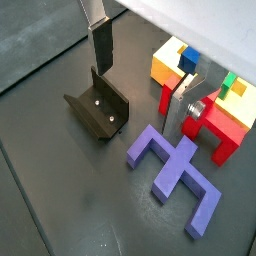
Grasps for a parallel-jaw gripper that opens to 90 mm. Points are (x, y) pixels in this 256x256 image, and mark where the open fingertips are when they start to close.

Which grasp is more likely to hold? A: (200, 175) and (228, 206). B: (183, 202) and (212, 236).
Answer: B

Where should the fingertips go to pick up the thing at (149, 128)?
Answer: [[147, 168], [184, 198]]

